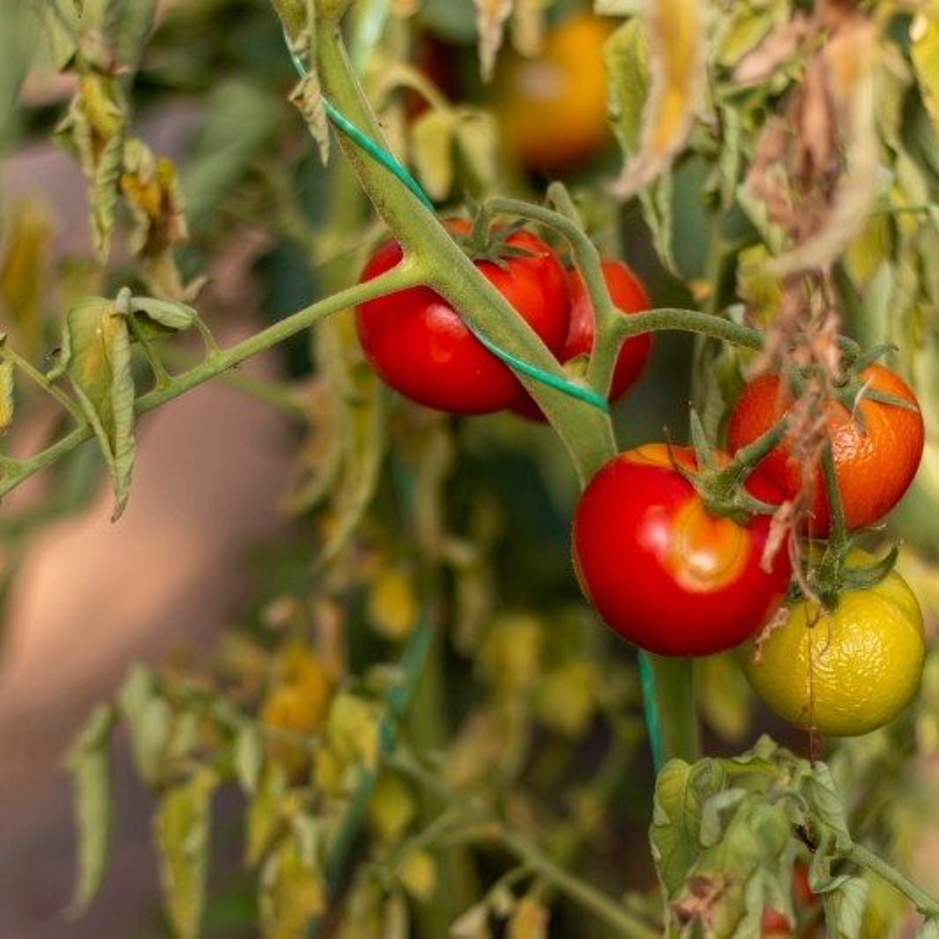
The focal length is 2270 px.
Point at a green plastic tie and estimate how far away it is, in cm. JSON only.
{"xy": [430, 207], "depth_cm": 69.3}
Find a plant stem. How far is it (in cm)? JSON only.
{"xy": [450, 258], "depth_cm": 68.7}
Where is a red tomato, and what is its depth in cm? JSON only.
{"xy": [672, 557], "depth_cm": 67.2}
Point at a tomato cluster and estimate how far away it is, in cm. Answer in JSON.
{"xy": [747, 562], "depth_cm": 67.5}
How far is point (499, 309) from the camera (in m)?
0.69
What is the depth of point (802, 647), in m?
0.70
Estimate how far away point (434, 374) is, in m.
0.72
